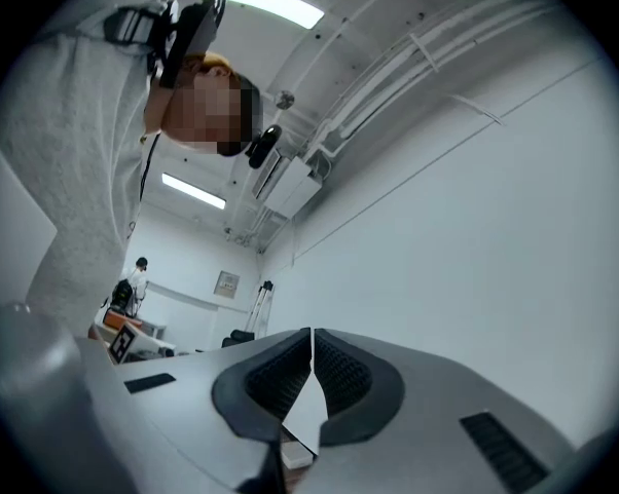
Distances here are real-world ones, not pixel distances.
Query: How long would a straight line from the spot at (334, 110) to the spot at (173, 212) be?
Result: About 375 cm
Query: Distance of the spot at (364, 136) relative to the spot at (281, 210)?
Result: About 155 cm
Query: how far the spot at (306, 285) from the spot at (176, 171)
Result: About 312 cm
Query: Of the spot at (318, 146) and the spot at (176, 171), which sits deeper in the scene?
Result: The spot at (176, 171)
Query: Could you figure out which of the spot at (364, 136) and the spot at (281, 210) is farther away?
Result: The spot at (281, 210)
Query: Range to the spot at (334, 110)?
Result: About 141 cm
Query: Distance of the spot at (306, 285) from the lens?
Result: About 168 cm
Query: In this image, is the spot at (173, 212) over 100 cm away from the camera?
Result: Yes
